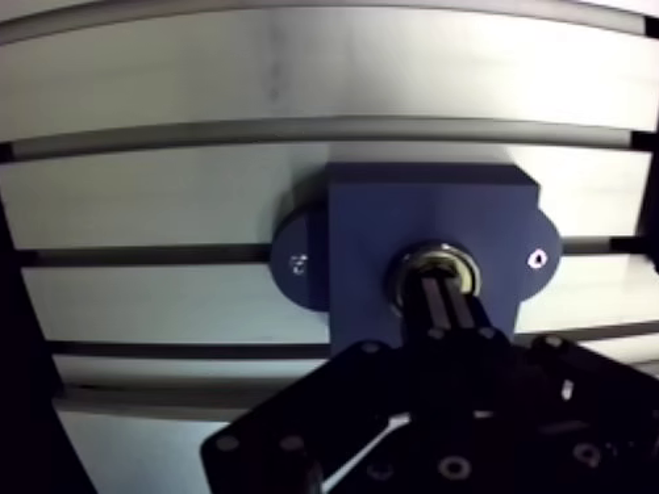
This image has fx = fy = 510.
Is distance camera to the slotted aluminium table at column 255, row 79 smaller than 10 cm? No.
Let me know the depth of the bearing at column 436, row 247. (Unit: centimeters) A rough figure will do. 17
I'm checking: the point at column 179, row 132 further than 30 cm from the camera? No.
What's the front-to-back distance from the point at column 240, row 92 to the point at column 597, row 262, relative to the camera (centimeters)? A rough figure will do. 3
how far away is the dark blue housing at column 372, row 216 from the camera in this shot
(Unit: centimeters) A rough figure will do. 17
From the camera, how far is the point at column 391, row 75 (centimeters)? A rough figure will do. 17
